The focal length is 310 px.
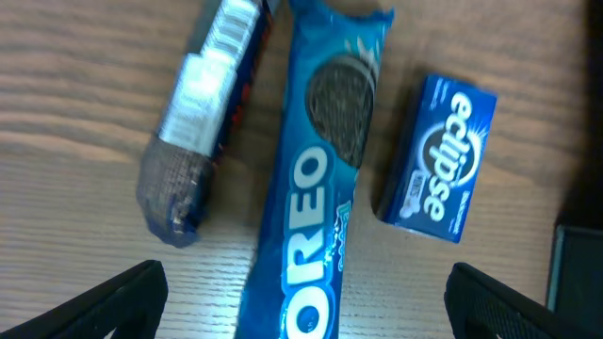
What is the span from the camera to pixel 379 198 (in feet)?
0.548

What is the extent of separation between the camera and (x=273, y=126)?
0.164 metres

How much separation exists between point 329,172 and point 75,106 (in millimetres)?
139

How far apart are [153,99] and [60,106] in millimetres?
48

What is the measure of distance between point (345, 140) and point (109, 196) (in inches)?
4.97

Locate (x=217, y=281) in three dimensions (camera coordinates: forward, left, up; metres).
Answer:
(0.162, 0.046, -0.059)

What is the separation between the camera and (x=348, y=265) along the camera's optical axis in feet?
0.544

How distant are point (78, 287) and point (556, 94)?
0.283 m

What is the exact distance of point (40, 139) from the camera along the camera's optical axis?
157mm

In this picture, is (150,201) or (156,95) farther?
(156,95)

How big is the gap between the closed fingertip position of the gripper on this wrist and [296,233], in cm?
3.0

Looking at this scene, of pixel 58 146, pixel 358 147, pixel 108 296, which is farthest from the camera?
pixel 58 146

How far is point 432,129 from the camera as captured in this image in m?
0.145

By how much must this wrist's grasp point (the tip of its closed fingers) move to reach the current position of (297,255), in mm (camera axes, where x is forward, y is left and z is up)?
(29, 2, -1)

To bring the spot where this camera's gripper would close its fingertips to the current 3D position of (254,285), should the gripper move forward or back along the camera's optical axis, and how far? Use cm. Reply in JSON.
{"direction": "forward", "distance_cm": 3.8}

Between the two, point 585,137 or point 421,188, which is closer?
point 421,188

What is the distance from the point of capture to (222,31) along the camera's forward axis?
0.138 metres

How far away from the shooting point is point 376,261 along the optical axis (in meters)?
0.167

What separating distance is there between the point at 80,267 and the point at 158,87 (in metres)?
0.103

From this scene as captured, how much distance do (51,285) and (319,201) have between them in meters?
0.150

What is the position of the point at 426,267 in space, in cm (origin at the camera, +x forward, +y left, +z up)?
(16.8, -6.8, -5.4)

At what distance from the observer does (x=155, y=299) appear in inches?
3.56

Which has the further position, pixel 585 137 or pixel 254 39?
pixel 585 137

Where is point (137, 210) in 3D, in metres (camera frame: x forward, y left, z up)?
(0.160, 0.088, -0.021)

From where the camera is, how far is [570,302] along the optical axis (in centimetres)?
15.8

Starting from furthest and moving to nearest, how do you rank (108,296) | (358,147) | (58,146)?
1. (58,146)
2. (358,147)
3. (108,296)

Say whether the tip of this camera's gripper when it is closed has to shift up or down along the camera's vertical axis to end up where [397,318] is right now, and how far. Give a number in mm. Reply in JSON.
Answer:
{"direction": "down", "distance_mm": 48}
